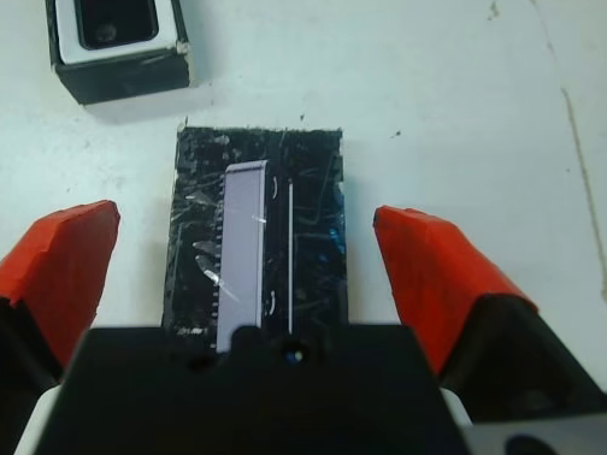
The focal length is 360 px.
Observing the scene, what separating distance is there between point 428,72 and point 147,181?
12.4 centimetres

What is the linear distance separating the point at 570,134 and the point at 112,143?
0.18 m

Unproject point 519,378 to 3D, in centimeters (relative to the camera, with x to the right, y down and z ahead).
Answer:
(4.0, 2.8, 7.2)

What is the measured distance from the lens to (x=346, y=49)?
0.16 meters

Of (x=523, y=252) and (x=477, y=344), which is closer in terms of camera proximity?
(x=477, y=344)

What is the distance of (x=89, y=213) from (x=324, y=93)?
0.345 ft

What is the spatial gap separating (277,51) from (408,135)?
66 millimetres

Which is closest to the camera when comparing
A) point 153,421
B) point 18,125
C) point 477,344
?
point 153,421

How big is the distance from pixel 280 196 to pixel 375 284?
5.1cm

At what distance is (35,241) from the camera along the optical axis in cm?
7.7

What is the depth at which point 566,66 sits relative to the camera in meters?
0.17

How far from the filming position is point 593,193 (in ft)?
0.52

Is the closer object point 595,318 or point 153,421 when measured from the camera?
point 153,421

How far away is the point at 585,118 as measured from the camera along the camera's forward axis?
0.546 feet

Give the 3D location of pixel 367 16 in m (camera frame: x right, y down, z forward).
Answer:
(0.027, -0.092, 0.168)

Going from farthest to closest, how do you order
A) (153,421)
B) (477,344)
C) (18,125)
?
(18,125)
(477,344)
(153,421)

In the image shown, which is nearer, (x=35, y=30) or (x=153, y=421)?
(x=153, y=421)

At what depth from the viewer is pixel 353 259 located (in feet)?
0.46

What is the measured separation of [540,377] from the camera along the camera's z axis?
6.8 cm

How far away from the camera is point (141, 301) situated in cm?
12.6

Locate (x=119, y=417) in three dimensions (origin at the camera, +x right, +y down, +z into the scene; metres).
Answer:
(-0.024, 0.025, 0.043)

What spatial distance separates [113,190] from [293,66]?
91mm

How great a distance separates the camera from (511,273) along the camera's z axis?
14.6 cm
